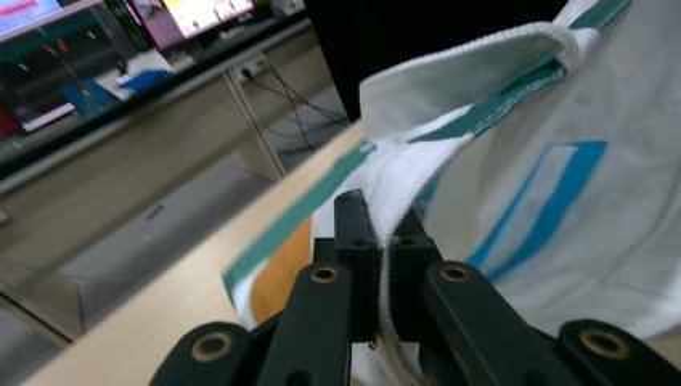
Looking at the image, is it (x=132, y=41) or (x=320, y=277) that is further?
(x=132, y=41)

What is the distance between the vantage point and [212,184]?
8.034ft

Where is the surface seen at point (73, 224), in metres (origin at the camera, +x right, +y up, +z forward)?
(-1.092, -0.127, 1.410)

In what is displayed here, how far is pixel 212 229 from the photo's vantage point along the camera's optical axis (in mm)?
1976

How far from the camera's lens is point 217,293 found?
436 millimetres

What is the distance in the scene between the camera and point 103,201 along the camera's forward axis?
1.459 metres

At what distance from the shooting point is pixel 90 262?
210.0 cm

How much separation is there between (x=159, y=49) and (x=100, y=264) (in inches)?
51.02

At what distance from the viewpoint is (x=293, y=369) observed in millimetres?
49

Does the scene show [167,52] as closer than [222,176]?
Yes

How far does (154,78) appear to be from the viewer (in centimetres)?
139.3

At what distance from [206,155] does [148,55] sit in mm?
487

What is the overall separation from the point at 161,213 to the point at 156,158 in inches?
36.62

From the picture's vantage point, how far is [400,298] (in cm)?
8.2

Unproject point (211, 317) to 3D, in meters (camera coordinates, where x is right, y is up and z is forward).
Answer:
(-0.151, -0.145, 0.406)

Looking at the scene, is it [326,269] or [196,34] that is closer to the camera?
[326,269]

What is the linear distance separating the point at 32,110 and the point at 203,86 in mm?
776
